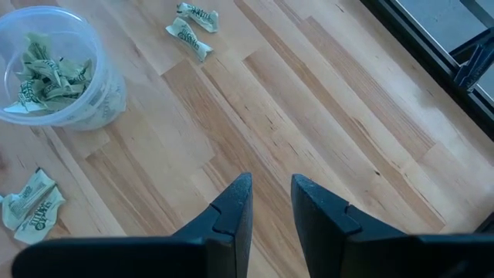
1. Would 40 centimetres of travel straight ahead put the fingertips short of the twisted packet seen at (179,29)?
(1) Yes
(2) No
2
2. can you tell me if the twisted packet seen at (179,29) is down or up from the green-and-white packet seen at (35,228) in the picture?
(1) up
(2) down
1
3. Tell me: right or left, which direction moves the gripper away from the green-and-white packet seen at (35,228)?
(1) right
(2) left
1
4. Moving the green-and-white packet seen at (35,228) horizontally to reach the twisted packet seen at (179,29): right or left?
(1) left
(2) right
2
